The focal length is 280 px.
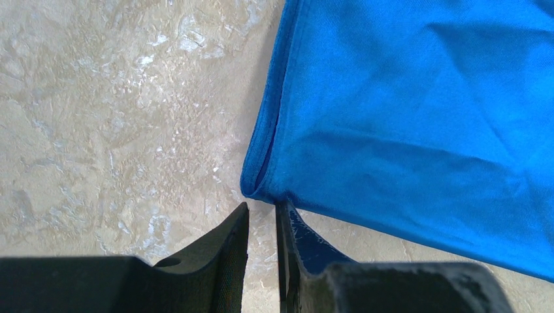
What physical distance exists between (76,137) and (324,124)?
0.13m

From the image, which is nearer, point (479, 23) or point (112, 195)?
point (479, 23)

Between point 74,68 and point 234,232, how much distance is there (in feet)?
0.39

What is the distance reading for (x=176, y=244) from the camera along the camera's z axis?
17.1 cm

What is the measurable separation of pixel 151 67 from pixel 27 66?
0.205ft

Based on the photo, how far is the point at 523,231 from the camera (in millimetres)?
160

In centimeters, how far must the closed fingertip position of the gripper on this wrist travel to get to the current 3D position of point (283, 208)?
1.7

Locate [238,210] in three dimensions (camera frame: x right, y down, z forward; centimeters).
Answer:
(-2.0, 2.4, 13.1)

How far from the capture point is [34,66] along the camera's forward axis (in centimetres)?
13.9

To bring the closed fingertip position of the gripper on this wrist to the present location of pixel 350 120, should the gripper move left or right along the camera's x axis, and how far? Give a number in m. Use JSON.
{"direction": "right", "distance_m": 0.043}

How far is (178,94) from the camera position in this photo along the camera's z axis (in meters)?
0.14

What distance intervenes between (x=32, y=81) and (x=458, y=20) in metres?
0.21

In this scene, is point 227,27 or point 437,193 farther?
point 437,193

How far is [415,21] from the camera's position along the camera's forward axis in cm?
13.0

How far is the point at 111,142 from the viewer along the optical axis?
151 mm

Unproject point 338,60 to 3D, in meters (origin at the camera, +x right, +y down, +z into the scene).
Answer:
(0.028, -0.048, 0.136)

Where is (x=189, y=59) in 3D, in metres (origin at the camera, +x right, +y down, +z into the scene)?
(-0.045, -0.049, 0.137)

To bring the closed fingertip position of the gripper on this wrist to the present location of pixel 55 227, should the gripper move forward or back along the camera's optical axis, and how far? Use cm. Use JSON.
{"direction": "forward", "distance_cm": 2.0}

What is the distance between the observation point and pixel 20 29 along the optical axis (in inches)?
5.27

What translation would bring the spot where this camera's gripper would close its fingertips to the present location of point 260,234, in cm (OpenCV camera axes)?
(-0.5, 2.0, 2.0)

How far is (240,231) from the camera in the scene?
0.11 meters

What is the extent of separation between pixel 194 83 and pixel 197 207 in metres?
0.07

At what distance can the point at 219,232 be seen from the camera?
101mm

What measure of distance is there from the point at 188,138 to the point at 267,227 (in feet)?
0.23

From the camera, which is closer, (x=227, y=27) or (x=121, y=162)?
(x=227, y=27)
